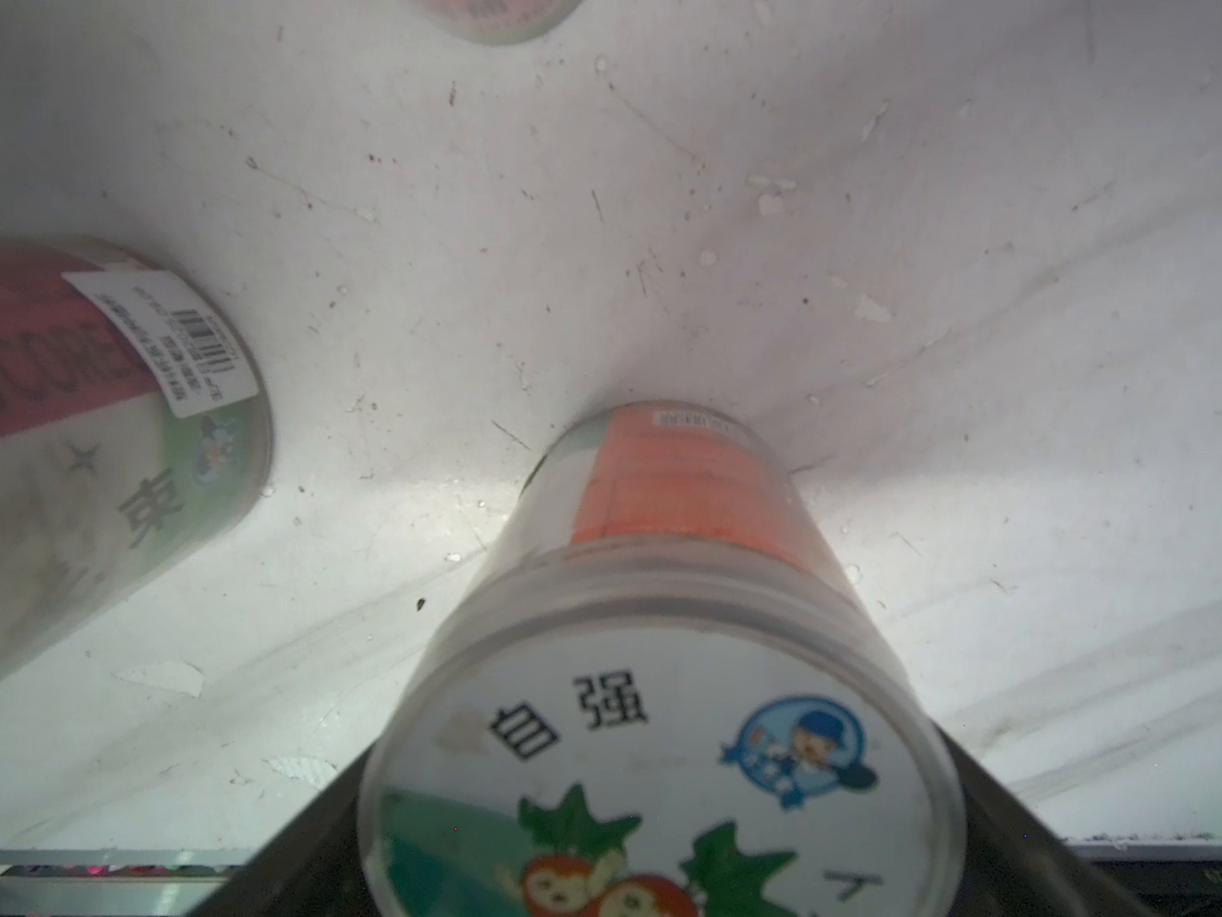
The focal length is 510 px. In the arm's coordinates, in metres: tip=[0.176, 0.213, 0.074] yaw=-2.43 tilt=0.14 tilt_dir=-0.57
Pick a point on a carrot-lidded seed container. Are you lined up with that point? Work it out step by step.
Carrot-lidded seed container: pixel (603, 704)
Spot straight below the gripper: (665, 557)
Offset right in the picture ≈ -0.006 m
Offset up in the picture ≈ 0.033 m, after correcting for the viewing angle (in raw pixels, the point is below the landing spot)
Picture right, in the arm's axes = (cos(yaw), sin(yaw)) = (cos(-2.43), sin(-2.43)) = (-0.757, -0.653)
Picture up, in the arm's axes = (-sin(yaw), cos(yaw)) = (0.653, -0.757)
Move = offset right × picture right + offset up × picture up = -0.006 × (-0.757, -0.653) + 0.033 × (0.653, -0.757) = (0.026, -0.021) m
Target = tip + move = (0.176, 0.213) + (0.026, -0.021) = (0.202, 0.192) m
Distance to move = √(0.026² + (-0.021)²) = 0.033 m
Lined up (within 0.02 m)? 0.033 ≥ 0.02, so no
